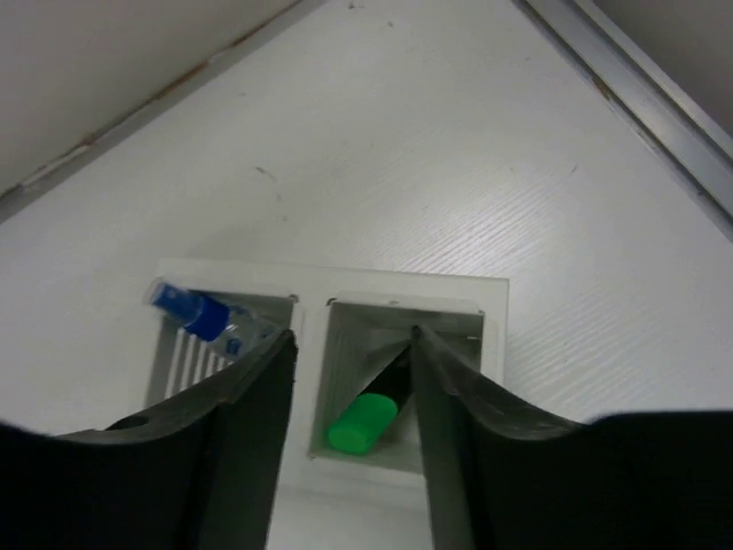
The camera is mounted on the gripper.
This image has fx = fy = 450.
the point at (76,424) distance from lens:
38 cm
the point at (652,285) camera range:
31 cm
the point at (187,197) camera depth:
41 cm
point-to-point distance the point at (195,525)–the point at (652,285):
33 cm
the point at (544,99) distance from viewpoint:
36 cm
